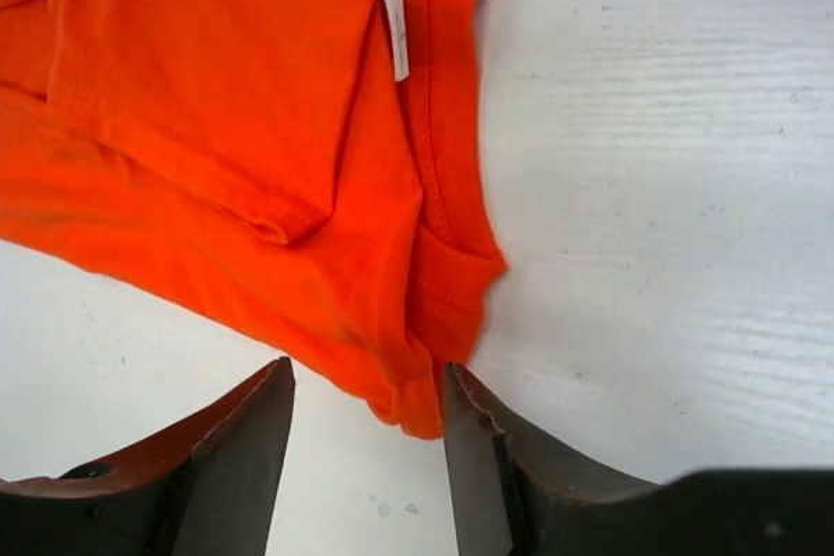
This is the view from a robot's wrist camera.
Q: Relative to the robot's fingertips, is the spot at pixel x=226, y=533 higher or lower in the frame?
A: Lower
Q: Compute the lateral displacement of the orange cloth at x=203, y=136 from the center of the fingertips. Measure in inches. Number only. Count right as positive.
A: -3.0
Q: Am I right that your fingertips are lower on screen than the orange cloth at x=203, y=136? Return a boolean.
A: True
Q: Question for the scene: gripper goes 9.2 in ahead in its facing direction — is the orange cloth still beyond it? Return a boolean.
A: False
